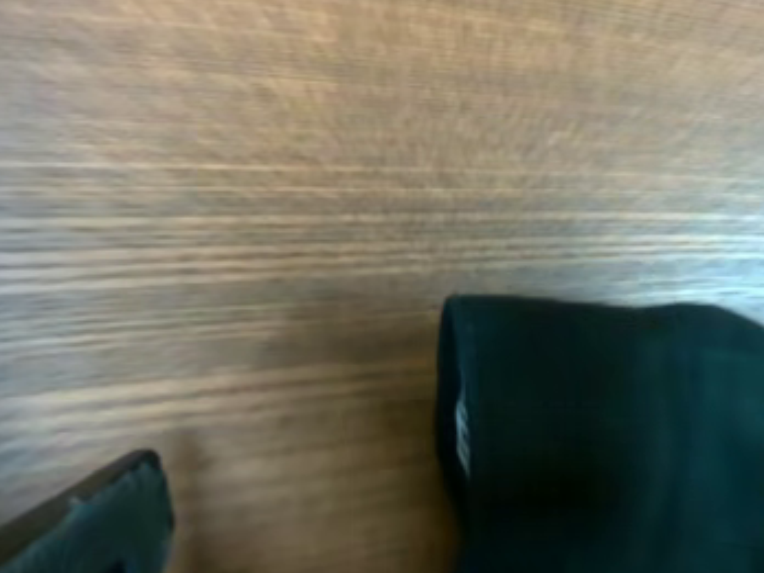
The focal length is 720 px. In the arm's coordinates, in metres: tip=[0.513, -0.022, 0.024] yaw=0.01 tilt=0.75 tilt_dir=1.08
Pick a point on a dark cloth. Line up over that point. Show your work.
Dark cloth: pixel (642, 409)
Spot straight below the gripper: (399, 460)
Offset right in the image ~ 0.051 m
Offset up in the image ~ 0.008 m
Image right, in the arm's axes = (cos(yaw), sin(yaw)) = (cos(0.01), sin(0.01)) = (1.000, 0.010)
Image up, in the arm's axes = (-sin(yaw), cos(yaw)) = (-0.010, 1.000)
Move = offset right * image right + offset up * image up = 0.051 * (1.000, 0.010) + 0.008 * (-0.010, 1.000) = (0.051, 0.009) m
New position = tip + move = (0.513, -0.022) + (0.051, 0.009) = (0.564, -0.013) m
Length of the move = sqrt(0.051**2 + 0.009**2) = 0.052 m
Lined up to begin with (within 0.02 m)? 0.052 >= 0.02, so no
